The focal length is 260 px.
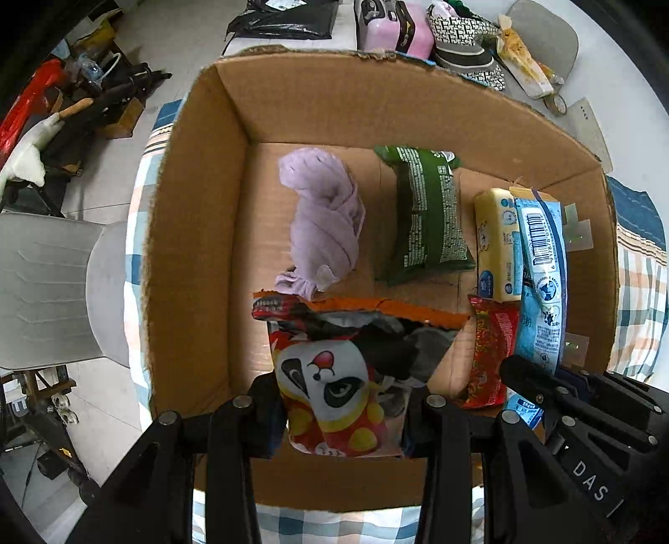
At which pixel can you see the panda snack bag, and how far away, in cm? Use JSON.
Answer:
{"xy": [340, 377], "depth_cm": 7.6}

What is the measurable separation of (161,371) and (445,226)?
0.653 feet

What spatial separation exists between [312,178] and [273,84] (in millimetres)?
72

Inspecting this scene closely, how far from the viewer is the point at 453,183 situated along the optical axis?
16.4 cm

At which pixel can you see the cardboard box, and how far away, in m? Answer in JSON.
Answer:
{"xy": [196, 218], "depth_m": 0.134}

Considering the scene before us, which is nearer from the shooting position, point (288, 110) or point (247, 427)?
point (247, 427)

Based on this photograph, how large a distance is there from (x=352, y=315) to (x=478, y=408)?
0.198 meters

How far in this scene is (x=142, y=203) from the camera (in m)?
0.199

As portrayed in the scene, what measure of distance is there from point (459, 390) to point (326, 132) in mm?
259

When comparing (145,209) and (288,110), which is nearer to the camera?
(288,110)

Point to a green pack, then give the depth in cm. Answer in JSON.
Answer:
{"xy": [428, 214], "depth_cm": 16.6}

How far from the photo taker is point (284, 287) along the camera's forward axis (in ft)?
0.558

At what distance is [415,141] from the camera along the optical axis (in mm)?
183

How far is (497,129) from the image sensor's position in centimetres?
14.1

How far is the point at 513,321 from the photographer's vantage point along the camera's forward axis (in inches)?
7.14

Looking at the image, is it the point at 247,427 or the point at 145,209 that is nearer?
the point at 247,427

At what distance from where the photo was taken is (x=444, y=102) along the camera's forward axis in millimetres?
129

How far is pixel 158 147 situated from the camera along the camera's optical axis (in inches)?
7.93

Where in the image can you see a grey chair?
(50, 289)

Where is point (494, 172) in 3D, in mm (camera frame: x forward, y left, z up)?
(205, -159, 113)

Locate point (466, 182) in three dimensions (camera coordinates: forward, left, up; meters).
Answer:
(0.211, -0.125, 0.098)
